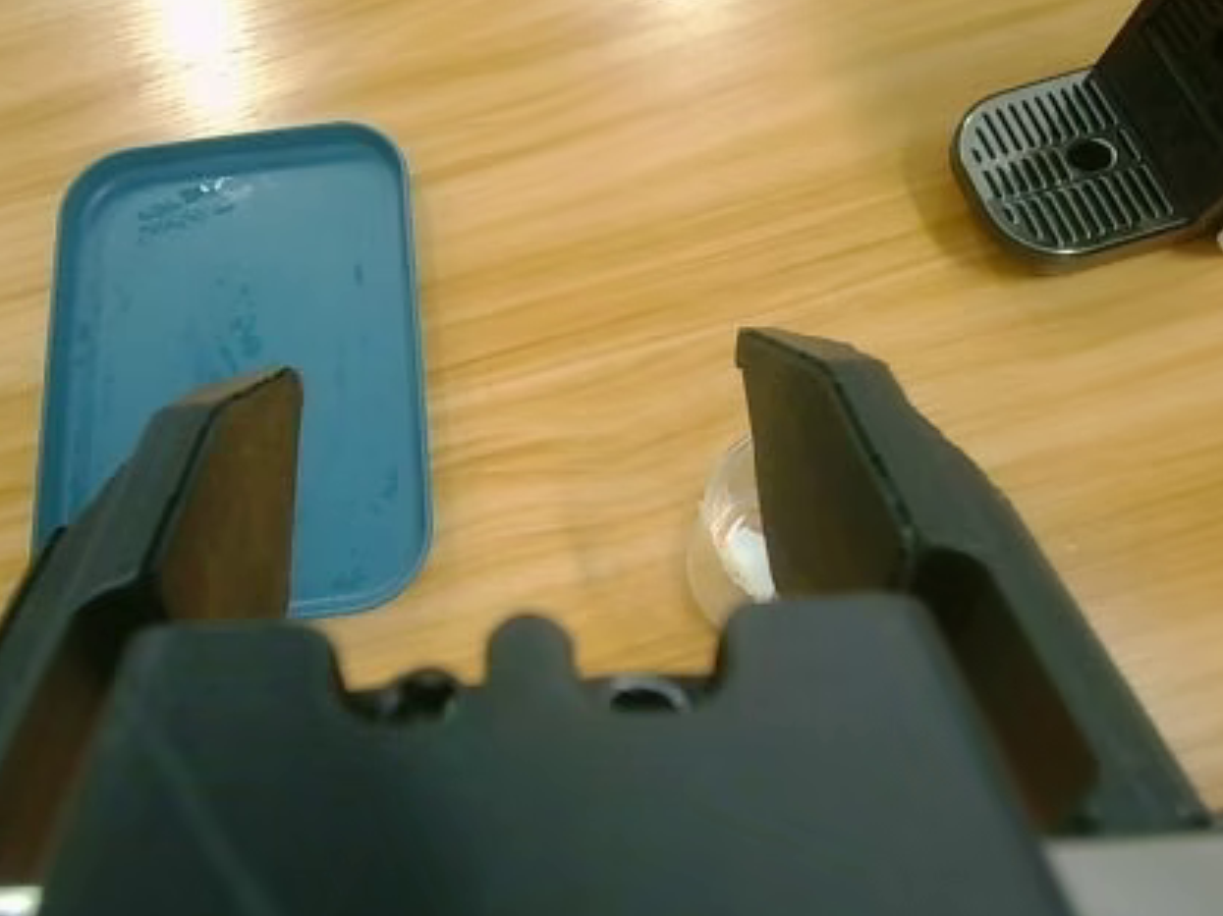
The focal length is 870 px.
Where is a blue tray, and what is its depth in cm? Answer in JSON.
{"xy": [219, 257], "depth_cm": 41.9}
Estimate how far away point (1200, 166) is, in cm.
34.3
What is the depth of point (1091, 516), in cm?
34.7
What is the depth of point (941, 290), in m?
0.384
